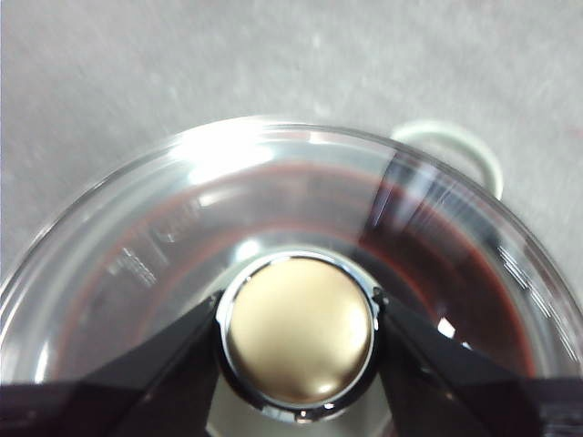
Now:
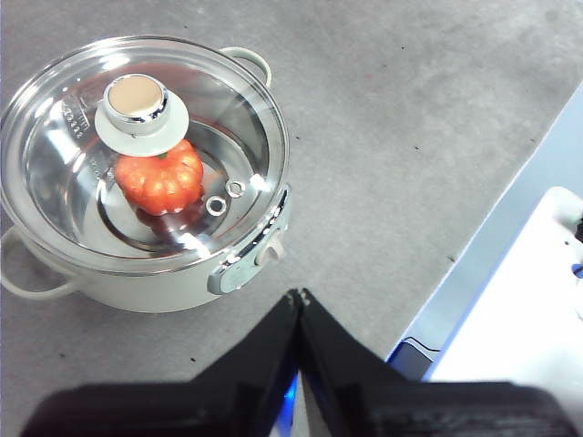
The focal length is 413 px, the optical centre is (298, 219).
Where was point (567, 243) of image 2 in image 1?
out of view
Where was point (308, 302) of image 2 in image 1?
on the gripper
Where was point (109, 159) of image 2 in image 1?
hidden
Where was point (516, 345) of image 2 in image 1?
out of view
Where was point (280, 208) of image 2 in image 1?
out of view
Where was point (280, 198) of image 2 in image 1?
out of view
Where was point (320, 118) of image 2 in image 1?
[513, 208]
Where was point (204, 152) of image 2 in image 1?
hidden
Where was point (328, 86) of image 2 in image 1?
[517, 151]
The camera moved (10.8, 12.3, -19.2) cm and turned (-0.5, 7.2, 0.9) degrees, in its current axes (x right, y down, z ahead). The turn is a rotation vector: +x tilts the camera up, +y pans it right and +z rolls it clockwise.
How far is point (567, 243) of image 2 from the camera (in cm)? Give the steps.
Same point in image 1: out of view, so can't triangulate
Estimated depth ≈ 53.6 cm
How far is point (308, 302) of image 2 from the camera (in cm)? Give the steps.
Same point in image 1: it moves with the camera, so can't triangulate
Estimated depth ≈ 11.8 cm
